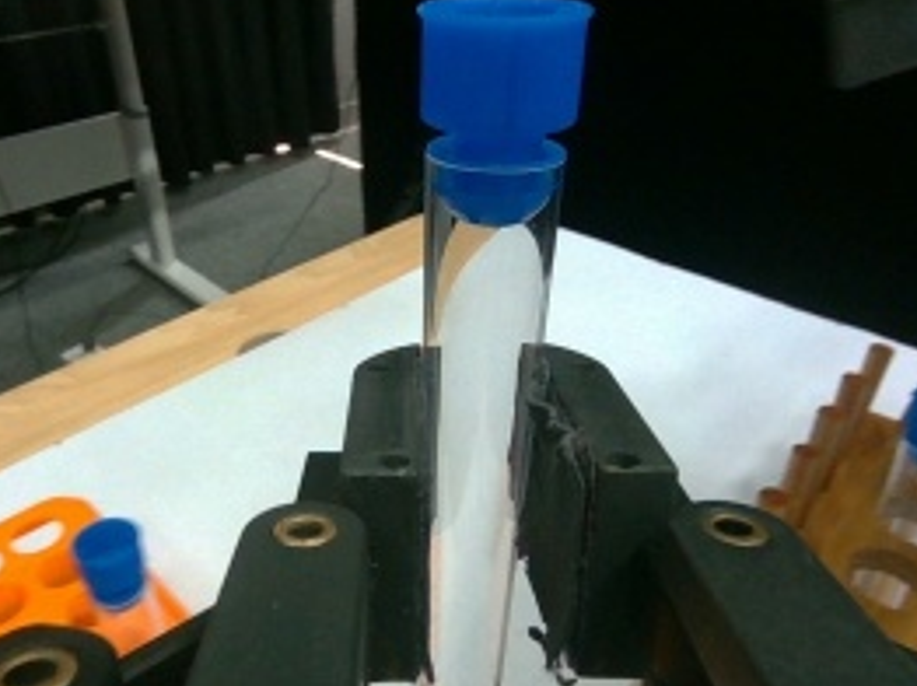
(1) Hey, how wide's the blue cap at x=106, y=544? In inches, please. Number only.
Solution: 0.6
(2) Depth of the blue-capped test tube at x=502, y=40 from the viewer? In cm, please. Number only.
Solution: 5.8
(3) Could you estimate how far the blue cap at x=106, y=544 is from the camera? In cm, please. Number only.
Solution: 18.2
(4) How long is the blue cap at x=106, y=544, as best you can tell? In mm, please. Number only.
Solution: 21
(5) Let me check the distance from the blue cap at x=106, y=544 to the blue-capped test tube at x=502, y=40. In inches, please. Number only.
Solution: 6.3
